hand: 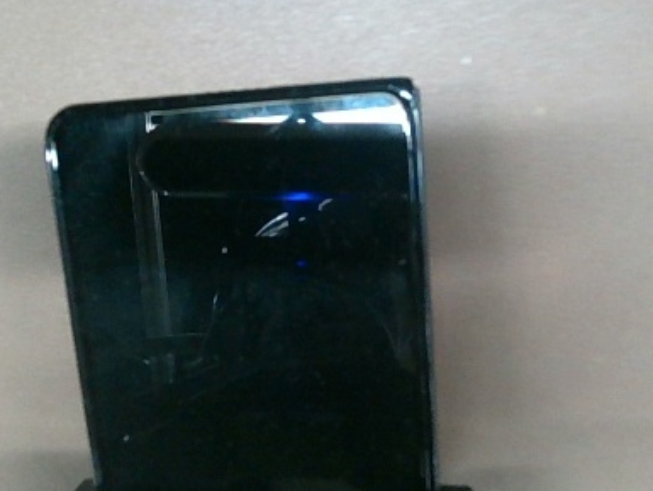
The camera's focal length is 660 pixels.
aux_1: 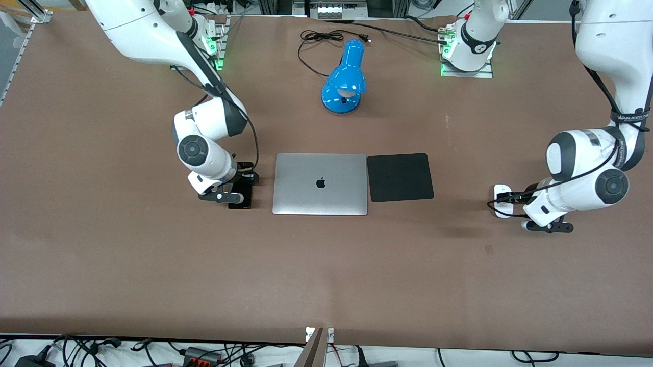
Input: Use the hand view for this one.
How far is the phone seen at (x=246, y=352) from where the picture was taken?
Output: The camera is 12 cm from the phone seen at (x=246, y=352).
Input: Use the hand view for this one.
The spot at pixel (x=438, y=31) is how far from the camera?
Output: Approximately 14 cm.
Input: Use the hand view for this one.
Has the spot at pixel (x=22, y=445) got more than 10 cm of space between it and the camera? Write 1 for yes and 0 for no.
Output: 1
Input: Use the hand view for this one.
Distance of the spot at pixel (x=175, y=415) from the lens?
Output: Roughly 13 cm from the viewpoint.
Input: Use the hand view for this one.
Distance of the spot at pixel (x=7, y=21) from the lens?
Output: I'd say 14 cm.
